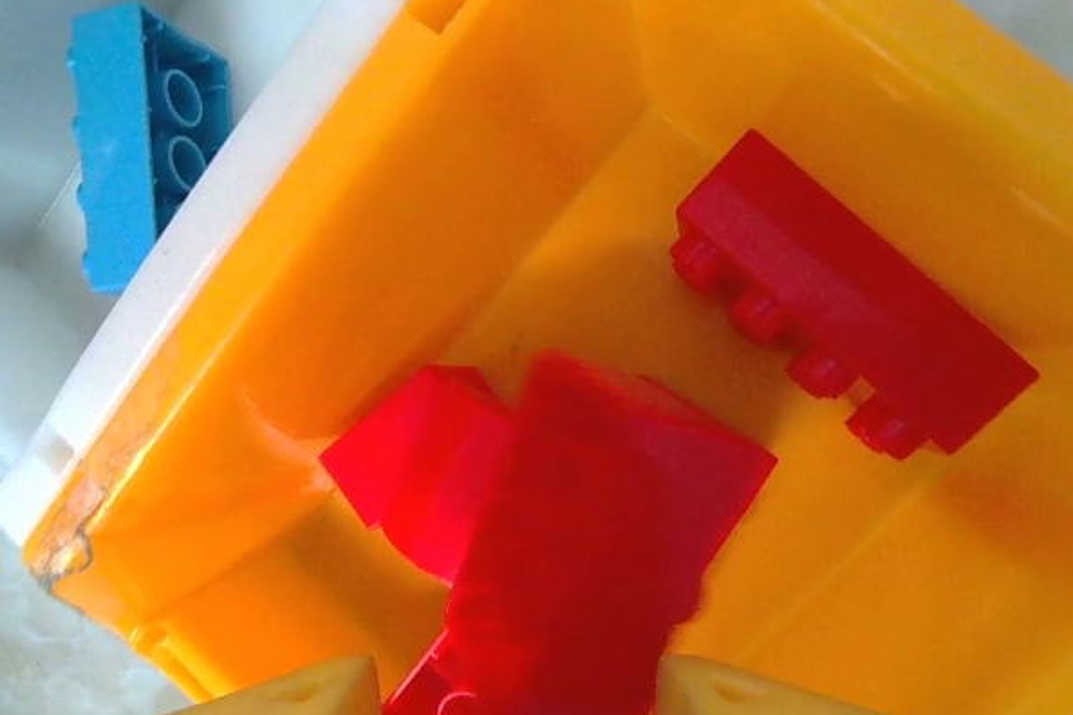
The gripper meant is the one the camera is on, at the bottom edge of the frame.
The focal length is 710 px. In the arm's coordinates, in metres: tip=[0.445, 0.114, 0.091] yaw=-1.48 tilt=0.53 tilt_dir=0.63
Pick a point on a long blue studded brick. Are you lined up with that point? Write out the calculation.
Long blue studded brick: at (154, 100)
Going straight down, the gripper lands at: (544, 657)
Gap right in the image ≈ -0.100 m
Gap up in the image ≈ 0.112 m
Image right, in the arm's axes = (cos(yaw), sin(yaw)) = (cos(-1.48), sin(-1.48)) = (0.091, -0.996)
Image up, in the arm's axes = (-sin(yaw), cos(yaw)) = (0.996, 0.091)
Move = gap right × image right + gap up × image up = -0.100 × (0.091, -0.996) + 0.112 × (0.996, 0.091) = (0.102, 0.110) m
Target = tip + move = (0.445, 0.114) + (0.102, 0.110) = (0.547, 0.224) m
Distance to move = √(0.102² + 0.110²) = 0.150 m
Lined up (within 0.02 m)? 0.150 ≥ 0.02, so no
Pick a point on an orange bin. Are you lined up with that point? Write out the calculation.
Orange bin: at (474, 212)
Going straight down, the gripper lands at: (544, 657)
Gap right in the image ≈ -0.017 m
Gap up in the image ≈ 0.074 m
Image right, in the arm's axes = (cos(yaw), sin(yaw)) = (cos(-1.48), sin(-1.48)) = (0.091, -0.996)
Image up, in the arm's axes = (-sin(yaw), cos(yaw)) = (0.996, 0.091)
Move = gap right × image right + gap up × image up = -0.017 × (0.091, -0.996) + 0.074 × (0.996, 0.091) = (0.072, 0.024) m
Target = tip + move = (0.445, 0.114) + (0.072, 0.024) = (0.517, 0.138) m
Distance to move = √(0.072² + 0.024²) = 0.076 m
Lined up (within 0.02 m)? 0.076 ≥ 0.02, so no
